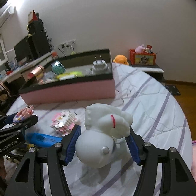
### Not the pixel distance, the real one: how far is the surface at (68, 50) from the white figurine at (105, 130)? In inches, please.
54 in

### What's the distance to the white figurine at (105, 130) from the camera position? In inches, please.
4 in

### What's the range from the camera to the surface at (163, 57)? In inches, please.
41 in

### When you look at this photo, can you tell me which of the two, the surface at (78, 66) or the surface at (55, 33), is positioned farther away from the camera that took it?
the surface at (55, 33)

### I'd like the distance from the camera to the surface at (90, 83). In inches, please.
7 in

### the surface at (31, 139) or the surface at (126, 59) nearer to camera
the surface at (31, 139)

